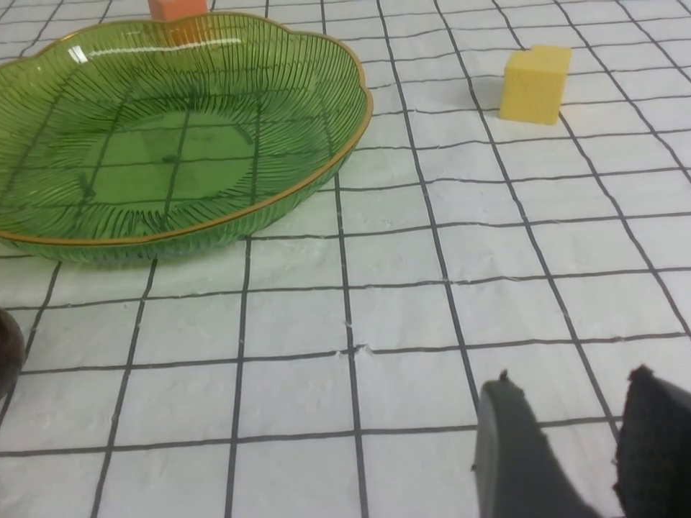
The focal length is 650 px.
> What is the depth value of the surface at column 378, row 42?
about 510 millimetres
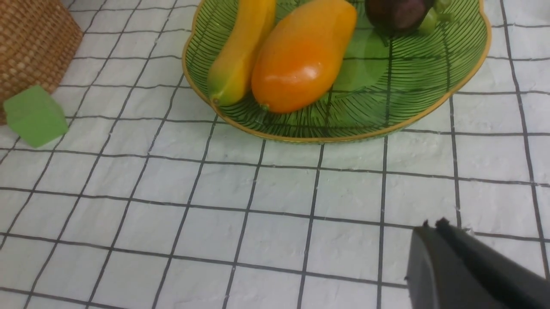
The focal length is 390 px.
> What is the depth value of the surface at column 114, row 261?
about 281 millimetres
